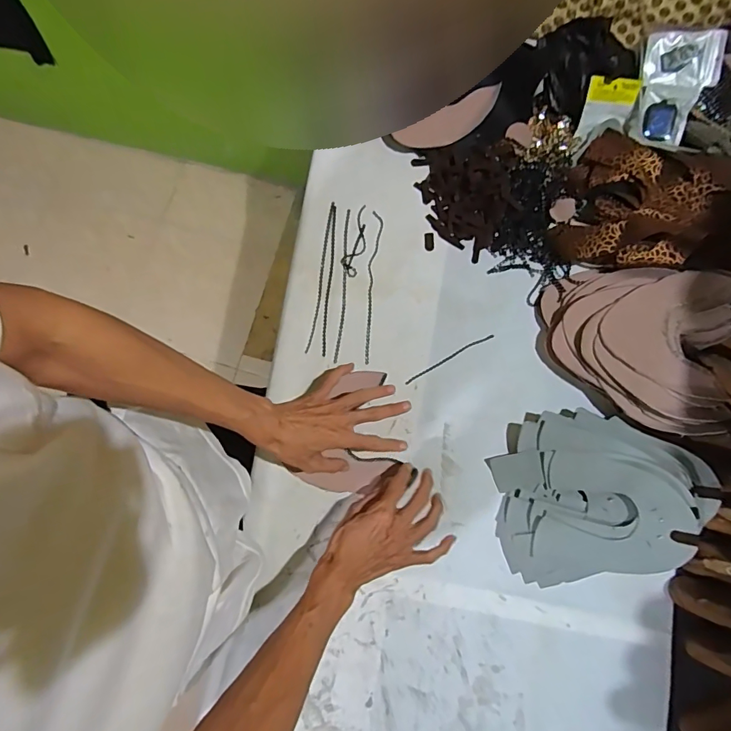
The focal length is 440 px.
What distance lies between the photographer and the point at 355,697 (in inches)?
22.17

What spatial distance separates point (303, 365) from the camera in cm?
62.8

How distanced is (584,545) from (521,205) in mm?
464

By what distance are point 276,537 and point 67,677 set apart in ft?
1.25

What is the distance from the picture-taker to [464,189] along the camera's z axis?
64.8cm

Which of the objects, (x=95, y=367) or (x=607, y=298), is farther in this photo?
(x=607, y=298)

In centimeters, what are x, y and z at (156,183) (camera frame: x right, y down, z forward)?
(-73.8, -64.2, 156.0)

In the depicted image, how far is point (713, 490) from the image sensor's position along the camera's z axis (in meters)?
0.53

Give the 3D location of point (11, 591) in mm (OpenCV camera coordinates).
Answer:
(-166, 106, 207)

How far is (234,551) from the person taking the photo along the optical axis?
0.53 meters

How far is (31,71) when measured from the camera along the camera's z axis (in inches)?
51.22

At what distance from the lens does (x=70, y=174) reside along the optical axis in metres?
1.58

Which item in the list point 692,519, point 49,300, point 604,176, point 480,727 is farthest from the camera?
point 604,176

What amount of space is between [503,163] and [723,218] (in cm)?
30.3

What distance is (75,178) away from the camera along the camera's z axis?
5.147 feet

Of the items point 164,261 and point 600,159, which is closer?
point 600,159

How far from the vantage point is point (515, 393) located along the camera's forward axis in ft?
2.05

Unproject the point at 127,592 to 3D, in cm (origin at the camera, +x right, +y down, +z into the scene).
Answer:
(-15.1, 14.4, 28.0)

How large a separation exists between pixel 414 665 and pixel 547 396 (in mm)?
396

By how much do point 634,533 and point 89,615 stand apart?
0.54 meters

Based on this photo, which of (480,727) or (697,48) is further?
(697,48)

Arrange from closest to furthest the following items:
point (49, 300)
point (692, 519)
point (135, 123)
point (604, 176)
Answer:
point (49, 300) < point (692, 519) < point (604, 176) < point (135, 123)

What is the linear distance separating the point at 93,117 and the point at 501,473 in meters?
1.71
